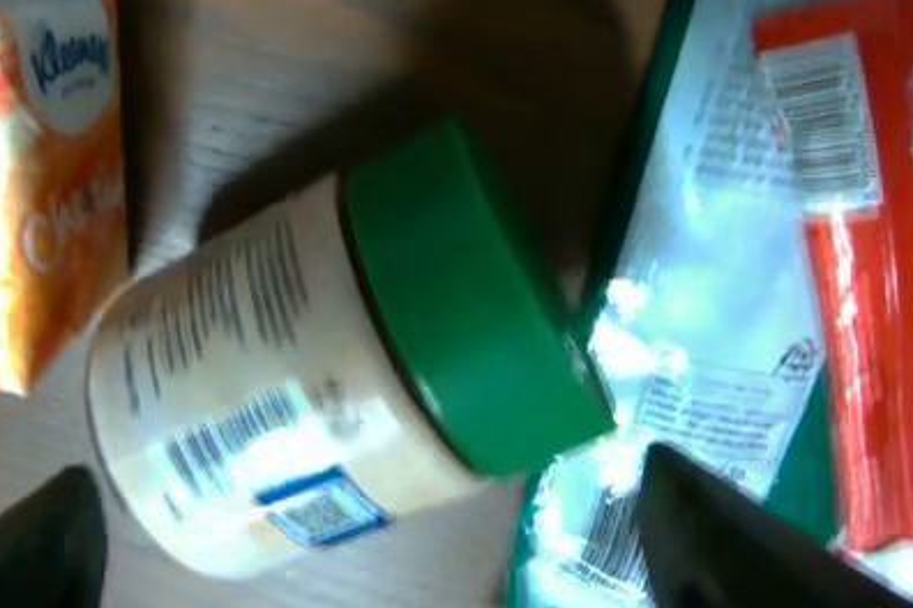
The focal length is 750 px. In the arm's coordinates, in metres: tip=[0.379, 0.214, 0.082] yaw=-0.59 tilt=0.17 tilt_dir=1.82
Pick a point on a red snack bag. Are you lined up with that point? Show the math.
Red snack bag: pixel (858, 65)
Spot straight below the gripper: (370, 423)
Offset right in the image: about 0.083 m
Offset up in the image: about 0.052 m
Image right, in the arm's axes = (cos(yaw), sin(yaw)) = (cos(-0.59), sin(-0.59)) = (0.831, -0.556)
Image up, in the arm's axes = (-sin(yaw), cos(yaw)) = (0.556, 0.831)
Move = offset right * image right + offset up * image up = 0.083 * (0.831, -0.556) + 0.052 * (0.556, 0.831) = (0.098, -0.003) m
Goal = tip + move = (0.379, 0.214) + (0.098, -0.003) = (0.477, 0.211) m
Distance to move = sqrt(0.098^2 + (-0.003)^2) = 0.098 m
Lined up (within 0.02 m)? 0.098 >= 0.02, so no
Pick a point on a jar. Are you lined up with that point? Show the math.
Jar: pixel (342, 371)
Spot straight below the gripper: (370, 423)
Offset right in the image: about -0.004 m
Offset up in the image: about 0.008 m
Image right, in the arm's axes = (cos(yaw), sin(yaw)) = (cos(-0.59), sin(-0.59)) = (0.831, -0.556)
Image up, in the arm's axes = (-sin(yaw), cos(yaw)) = (0.556, 0.831)
Move = offset right * image right + offset up * image up = -0.004 * (0.831, -0.556) + 0.008 * (0.556, 0.831) = (0.001, 0.009) m
Goal = tip + move = (0.379, 0.214) + (0.001, 0.009) = (0.380, 0.223) m
Distance to move = sqrt(0.001^2 + 0.009^2) = 0.009 m
Lined up (within 0.02 m)? 0.009 < 0.02, so yes
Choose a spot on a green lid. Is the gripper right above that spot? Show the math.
Green lid: pixel (469, 302)
Spot straight below the gripper: (370, 423)
Offset right in the image: about 0.014 m
Offset up in the image: about 0.019 m
Image right, in the arm's axes = (cos(yaw), sin(yaw)) = (cos(-0.59), sin(-0.59)) = (0.831, -0.556)
Image up, in the arm's axes = (-sin(yaw), cos(yaw)) = (0.556, 0.831)
Move = offset right * image right + offset up * image up = 0.014 * (0.831, -0.556) + 0.019 * (0.556, 0.831) = (0.022, 0.008) m
Goal = tip + move = (0.379, 0.214) + (0.022, 0.008) = (0.401, 0.222) m
Distance to move = sqrt(0.022^2 + 0.008^2) = 0.023 m
Lined up (within 0.02 m)? 0.023 >= 0.02, so no
